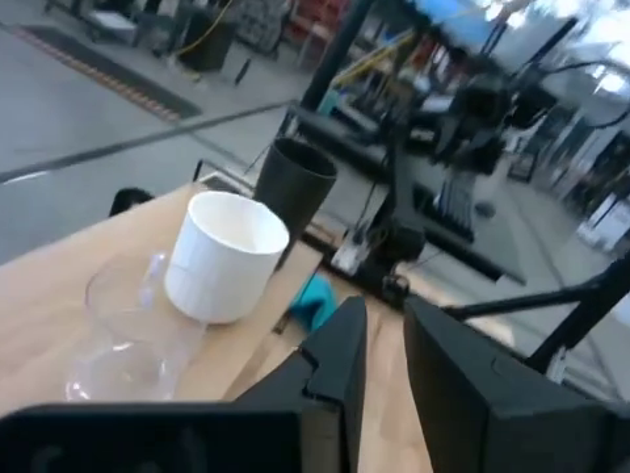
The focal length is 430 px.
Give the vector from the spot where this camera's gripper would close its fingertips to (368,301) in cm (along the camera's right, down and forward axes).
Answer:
(8.3, 10.2, 68.7)

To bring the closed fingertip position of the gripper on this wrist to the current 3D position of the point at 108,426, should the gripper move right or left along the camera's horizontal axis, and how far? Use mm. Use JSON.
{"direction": "left", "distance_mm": 36}

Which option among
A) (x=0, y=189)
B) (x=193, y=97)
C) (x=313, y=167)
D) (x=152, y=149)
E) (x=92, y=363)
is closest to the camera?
(x=92, y=363)

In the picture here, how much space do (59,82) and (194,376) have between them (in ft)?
10.530

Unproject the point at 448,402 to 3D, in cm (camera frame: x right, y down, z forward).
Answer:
(2.3, 2.9, 7.1)

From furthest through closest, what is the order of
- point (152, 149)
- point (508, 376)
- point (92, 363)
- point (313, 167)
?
1. point (152, 149)
2. point (313, 167)
3. point (92, 363)
4. point (508, 376)

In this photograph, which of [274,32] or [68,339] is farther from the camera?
[274,32]

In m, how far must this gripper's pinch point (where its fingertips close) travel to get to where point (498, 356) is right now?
0.040

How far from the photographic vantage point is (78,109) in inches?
106.21

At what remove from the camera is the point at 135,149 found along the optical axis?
103.24 inches

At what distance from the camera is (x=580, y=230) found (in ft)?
14.371

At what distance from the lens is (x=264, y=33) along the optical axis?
16.028ft

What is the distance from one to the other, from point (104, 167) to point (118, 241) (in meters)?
2.155

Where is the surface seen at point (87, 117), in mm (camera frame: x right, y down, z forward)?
(-1370, -717, 2671)

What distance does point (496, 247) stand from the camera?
1.179 meters

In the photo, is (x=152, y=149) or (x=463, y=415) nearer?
(x=463, y=415)

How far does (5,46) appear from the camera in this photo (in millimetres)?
2956

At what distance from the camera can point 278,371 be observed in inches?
2.65

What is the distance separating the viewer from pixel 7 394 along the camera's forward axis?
10.31 inches

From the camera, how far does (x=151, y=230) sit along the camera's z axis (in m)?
0.450

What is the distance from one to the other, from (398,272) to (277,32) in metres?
4.733

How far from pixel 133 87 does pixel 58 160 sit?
1.370 m

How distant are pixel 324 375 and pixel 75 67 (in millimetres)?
3769

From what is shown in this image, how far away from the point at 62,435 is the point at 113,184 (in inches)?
95.88

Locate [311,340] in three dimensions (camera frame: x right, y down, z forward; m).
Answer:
(0.000, 0.019, 0.079)

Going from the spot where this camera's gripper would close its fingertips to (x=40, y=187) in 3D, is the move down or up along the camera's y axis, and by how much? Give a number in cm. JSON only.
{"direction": "up", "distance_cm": 24.0}

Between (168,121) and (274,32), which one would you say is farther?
(274,32)
